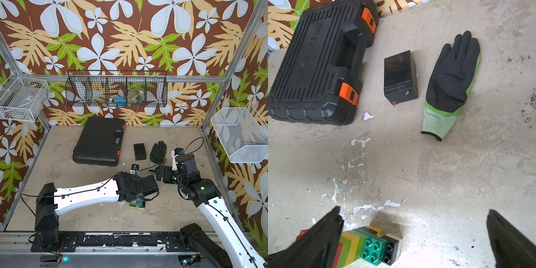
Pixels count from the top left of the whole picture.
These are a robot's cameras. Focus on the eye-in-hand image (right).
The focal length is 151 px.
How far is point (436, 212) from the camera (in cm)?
28.9
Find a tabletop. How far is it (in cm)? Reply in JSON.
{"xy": [522, 162], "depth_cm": 26.7}
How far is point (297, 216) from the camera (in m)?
0.389
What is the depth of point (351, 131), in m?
0.406
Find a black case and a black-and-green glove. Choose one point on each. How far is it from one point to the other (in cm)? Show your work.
Black case: at (323, 65), depth: about 39.5 cm
Black-and-green glove: at (452, 76), depth: about 33.2 cm
Gap in the image plane: about 32.7 cm
Depth gap = 39.5 - 33.2 = 6.3 cm
Distance = sqrt(gap in the image plane^2 + depth gap^2) = sqrt(32.7^2 + 6.3^2) = 33.3 cm
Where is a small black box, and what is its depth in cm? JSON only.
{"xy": [400, 78], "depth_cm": 34.0}
